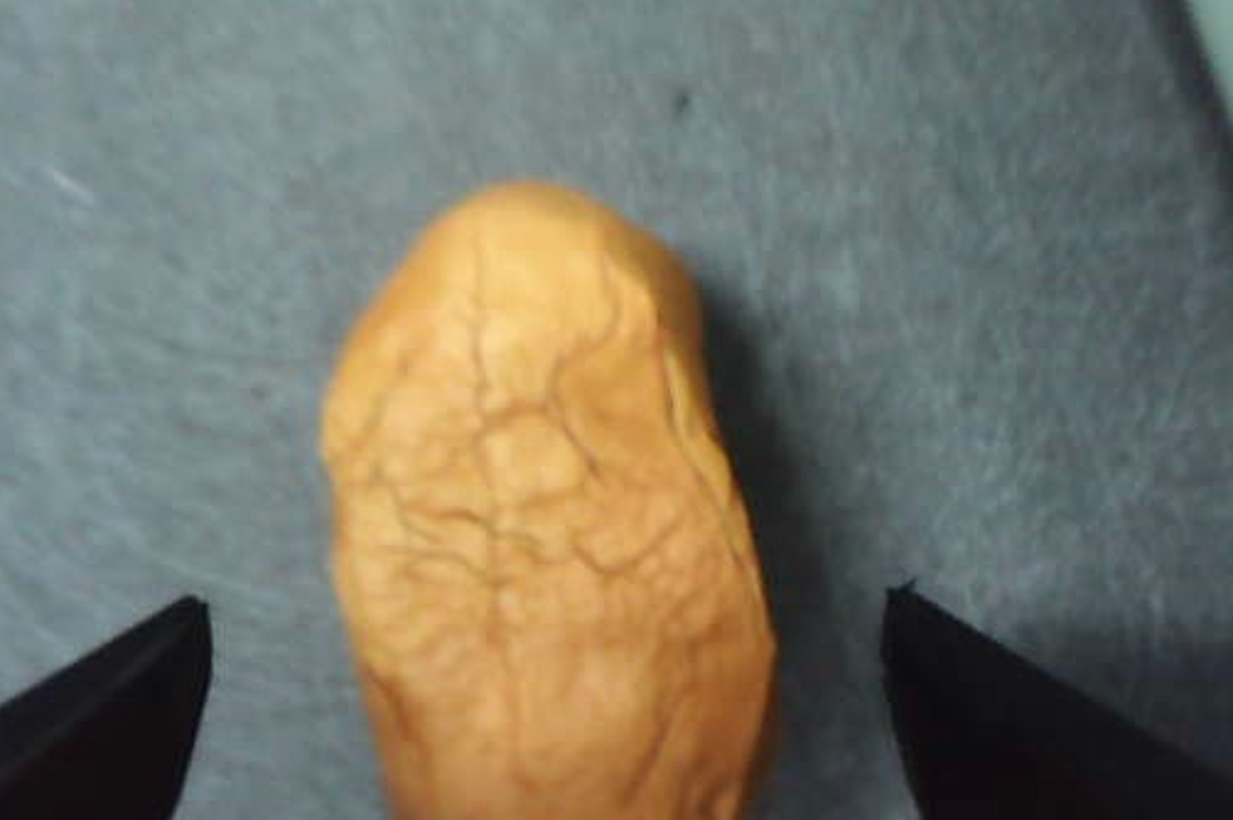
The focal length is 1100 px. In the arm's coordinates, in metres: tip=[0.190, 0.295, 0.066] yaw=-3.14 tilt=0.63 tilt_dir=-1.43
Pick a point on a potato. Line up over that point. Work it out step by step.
Potato: at (539, 565)
Where the gripper would land: (554, 630)
Offset right in the image ≈ -0.002 m
Offset up in the image ≈ 0.007 m
Image right, in the arm's axes = (cos(yaw), sin(yaw)) = (cos(-3.14), sin(-3.14)) = (-1.000, -0.002)
Image up, in the arm's axes = (-sin(yaw), cos(yaw)) = (0.002, -1.000)
Move = offset right × image right + offset up × image up = -0.002 × (-1.000, -0.002) + 0.007 × (0.002, -1.000) = (0.002, -0.007) m
New position = tip + move = (0.190, 0.295) + (0.002, -0.007) = (0.192, 0.288) m
Length of the move = √(0.002² + (-0.007)²) = 0.007 m
Already lined up (within 0.02 m)? 0.007 < 0.02, so yes
